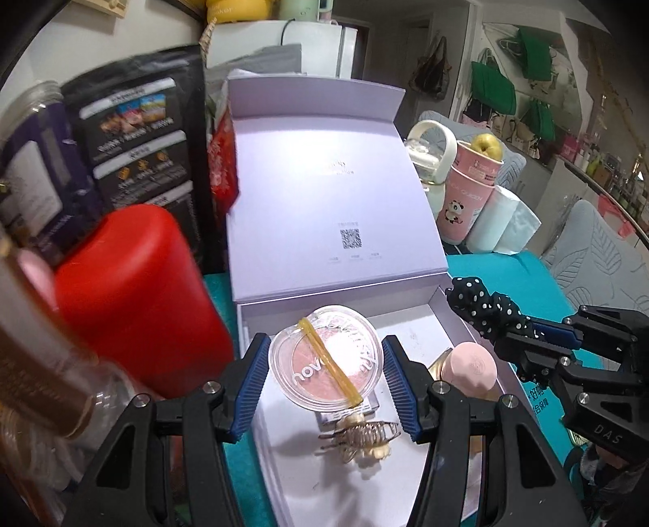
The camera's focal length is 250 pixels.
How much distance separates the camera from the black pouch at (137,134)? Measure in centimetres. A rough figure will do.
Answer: The scene depth at the black pouch at (137,134) is 13 cm.
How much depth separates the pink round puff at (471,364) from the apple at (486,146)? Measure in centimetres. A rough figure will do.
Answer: Relative to the camera, the apple at (486,146) is deeper than the pink round puff at (471,364) by 11 cm.
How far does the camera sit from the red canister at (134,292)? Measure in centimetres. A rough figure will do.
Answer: From the lens, the red canister at (134,292) is about 9 cm away.
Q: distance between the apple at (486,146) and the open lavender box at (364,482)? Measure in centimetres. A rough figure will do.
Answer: The apple at (486,146) and the open lavender box at (364,482) are 44 cm apart.
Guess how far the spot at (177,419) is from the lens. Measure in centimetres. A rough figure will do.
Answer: The spot at (177,419) is at a depth of 6 cm.
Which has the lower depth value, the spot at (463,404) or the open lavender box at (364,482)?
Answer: Out of the spot at (463,404) and the open lavender box at (364,482), closest to the camera is the spot at (463,404).
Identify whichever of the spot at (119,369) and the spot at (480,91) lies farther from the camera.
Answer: Of the spot at (119,369) and the spot at (480,91), the one with the larger depth is the spot at (480,91).
